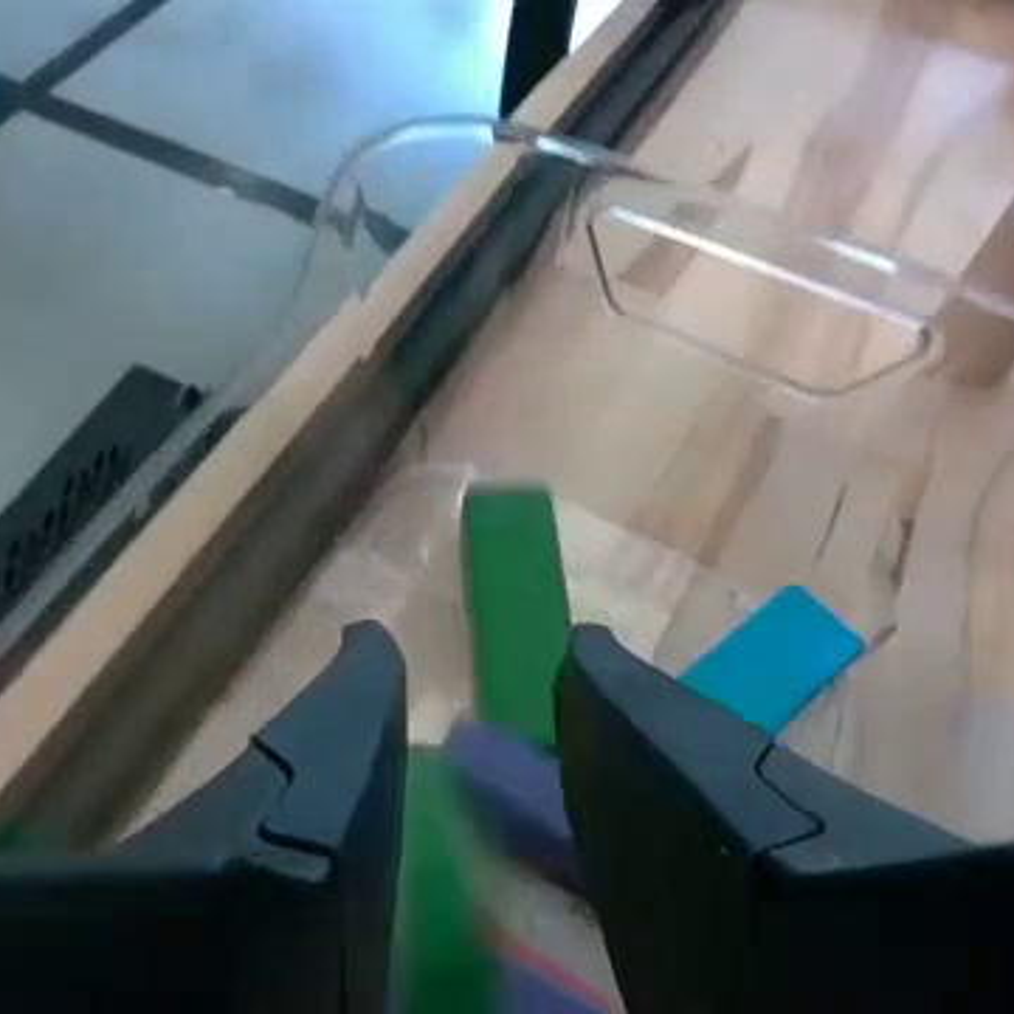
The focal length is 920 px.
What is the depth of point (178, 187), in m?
1.633
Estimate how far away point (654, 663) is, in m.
0.246
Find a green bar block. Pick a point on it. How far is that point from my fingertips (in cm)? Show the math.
Where the fingertips would meet: pixel (476, 675), depth ≈ 11.0 cm
Green bar block: pixel (516, 601), depth ≈ 23.6 cm
Forward = object depth − fingertip depth = 23.6 − 11.0 = 12.6 cm
Right of the fingertips ≈ 2.2 cm
Down from the fingertips ≈ 0.3 cm
Distance = √(forward² + right² + down²) = √(12.6² + 2.2² + 0.3²) = 12.8 cm
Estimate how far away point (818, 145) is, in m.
0.375
